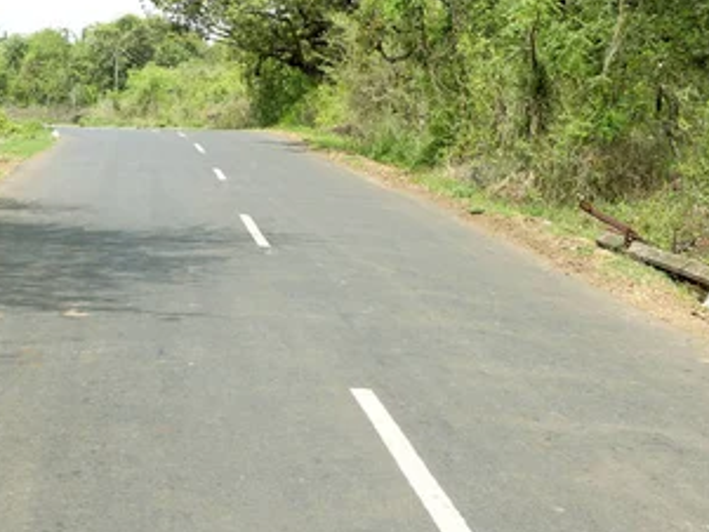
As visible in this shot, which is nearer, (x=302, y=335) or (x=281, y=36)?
(x=302, y=335)

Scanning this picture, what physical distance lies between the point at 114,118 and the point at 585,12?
50500 mm

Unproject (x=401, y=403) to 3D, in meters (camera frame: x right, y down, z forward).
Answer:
(0.27, 0.79, 6.60)

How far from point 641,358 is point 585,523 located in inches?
139

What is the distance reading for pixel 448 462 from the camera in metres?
5.62

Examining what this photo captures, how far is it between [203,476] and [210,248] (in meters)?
7.09

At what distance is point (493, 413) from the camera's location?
6.56 metres

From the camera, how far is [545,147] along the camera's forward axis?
703 inches

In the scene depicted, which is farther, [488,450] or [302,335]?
[302,335]

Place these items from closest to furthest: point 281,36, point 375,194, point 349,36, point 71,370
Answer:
point 71,370, point 375,194, point 349,36, point 281,36

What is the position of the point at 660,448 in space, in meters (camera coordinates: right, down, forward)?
(1.61, 0.96, 6.18)

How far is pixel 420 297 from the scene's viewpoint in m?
9.96

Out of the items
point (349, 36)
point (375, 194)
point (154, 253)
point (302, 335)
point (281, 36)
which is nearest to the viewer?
point (302, 335)

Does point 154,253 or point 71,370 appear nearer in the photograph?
point 71,370

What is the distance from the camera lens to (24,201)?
16.3m

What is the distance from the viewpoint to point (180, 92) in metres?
60.7

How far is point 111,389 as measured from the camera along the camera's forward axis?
6593mm

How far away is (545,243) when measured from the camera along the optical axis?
14157 millimetres

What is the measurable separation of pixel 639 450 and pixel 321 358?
2265mm

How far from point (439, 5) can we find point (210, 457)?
19.1 m

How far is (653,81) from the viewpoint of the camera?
1606cm

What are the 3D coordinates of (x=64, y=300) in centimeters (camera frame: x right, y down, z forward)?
(-239, 28, 914)

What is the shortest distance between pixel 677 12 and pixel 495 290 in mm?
6400
